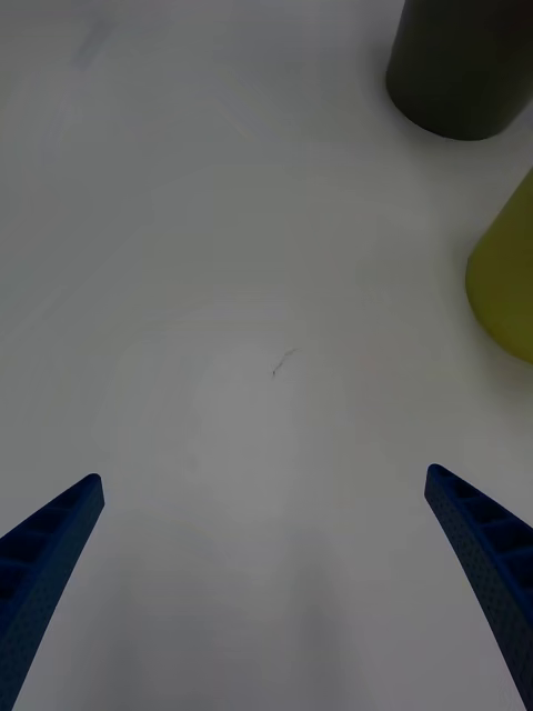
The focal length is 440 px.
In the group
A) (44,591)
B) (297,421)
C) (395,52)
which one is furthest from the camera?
(395,52)

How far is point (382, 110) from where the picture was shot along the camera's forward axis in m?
0.49

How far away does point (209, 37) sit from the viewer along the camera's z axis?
0.50 meters

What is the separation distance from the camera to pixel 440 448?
0.35m

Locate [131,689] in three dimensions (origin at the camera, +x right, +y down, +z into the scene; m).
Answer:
(-0.079, 0.201, 0.262)

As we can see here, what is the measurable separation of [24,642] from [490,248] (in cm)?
40.2

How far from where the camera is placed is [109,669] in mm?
264

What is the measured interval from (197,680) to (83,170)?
0.42 metres

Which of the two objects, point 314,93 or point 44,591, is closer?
point 44,591

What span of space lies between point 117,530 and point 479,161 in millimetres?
513

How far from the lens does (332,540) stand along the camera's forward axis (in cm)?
31.1

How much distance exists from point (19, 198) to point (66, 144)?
0.07 metres

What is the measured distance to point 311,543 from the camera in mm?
308

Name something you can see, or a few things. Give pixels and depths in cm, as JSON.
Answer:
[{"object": "gray bin", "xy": [460, 67], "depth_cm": 41.9}, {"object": "green bin", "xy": [508, 282], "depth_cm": 35.1}]

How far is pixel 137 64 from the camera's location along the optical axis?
1.530ft

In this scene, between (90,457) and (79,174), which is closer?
(90,457)

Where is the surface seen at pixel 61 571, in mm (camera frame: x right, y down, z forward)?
(-55, 58, 118)

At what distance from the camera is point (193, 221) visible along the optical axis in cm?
40.0
